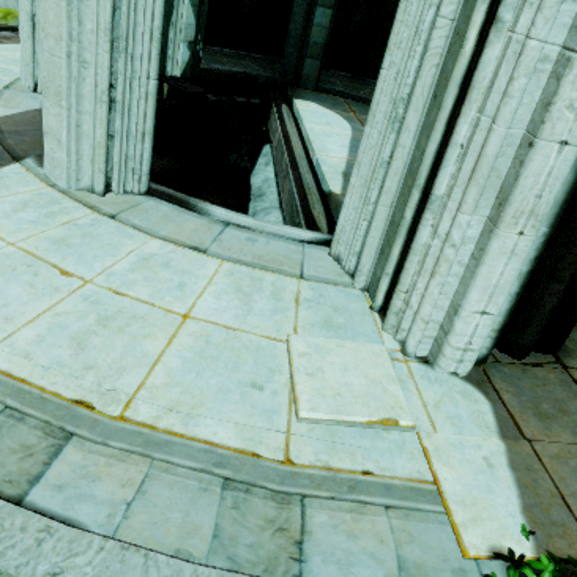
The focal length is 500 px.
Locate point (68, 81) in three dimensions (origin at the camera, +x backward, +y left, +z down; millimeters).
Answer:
(-4599, 2115, -2002)

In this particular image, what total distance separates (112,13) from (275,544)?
14.2 ft

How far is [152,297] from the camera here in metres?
4.05

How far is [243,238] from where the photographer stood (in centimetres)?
514

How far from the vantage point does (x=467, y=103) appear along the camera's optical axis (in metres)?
3.25

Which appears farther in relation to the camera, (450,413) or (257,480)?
(450,413)

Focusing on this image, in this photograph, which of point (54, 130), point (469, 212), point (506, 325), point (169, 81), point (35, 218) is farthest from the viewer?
point (169, 81)

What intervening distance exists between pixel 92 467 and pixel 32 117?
5.77 metres

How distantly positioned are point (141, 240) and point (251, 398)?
2088 mm

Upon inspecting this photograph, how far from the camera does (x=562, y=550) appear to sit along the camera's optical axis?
9.72 feet

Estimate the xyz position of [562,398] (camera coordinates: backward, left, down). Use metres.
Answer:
(-4.09, -2.12, 0.82)

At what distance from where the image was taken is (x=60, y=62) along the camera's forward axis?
4.51 metres

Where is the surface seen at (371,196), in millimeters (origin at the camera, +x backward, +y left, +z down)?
(-4552, -750, -863)

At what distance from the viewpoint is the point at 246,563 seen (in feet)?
8.40

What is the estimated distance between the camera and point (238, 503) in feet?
9.17

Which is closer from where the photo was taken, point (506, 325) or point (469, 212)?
point (469, 212)

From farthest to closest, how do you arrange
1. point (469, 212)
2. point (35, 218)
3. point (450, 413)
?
point (35, 218)
point (450, 413)
point (469, 212)

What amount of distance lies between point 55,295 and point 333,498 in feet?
8.05

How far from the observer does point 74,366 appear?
330 cm

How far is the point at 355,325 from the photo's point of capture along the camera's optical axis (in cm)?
431

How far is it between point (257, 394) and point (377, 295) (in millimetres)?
1542

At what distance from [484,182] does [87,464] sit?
2.91 meters

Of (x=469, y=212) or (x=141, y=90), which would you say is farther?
(x=141, y=90)
